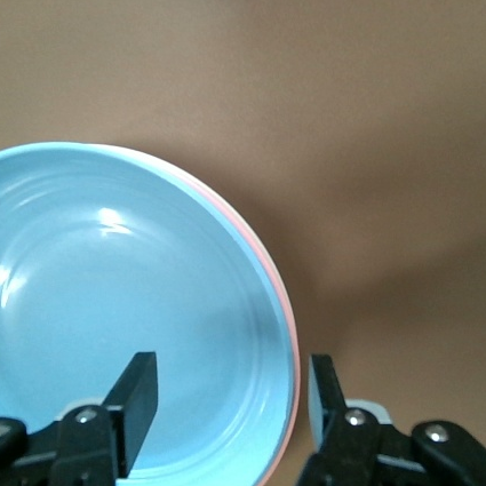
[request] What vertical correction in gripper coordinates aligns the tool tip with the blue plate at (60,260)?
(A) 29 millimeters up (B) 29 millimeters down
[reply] (A)
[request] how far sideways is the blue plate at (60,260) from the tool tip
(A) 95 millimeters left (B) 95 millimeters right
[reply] (A)
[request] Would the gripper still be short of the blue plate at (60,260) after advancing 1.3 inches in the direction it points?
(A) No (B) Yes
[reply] (B)
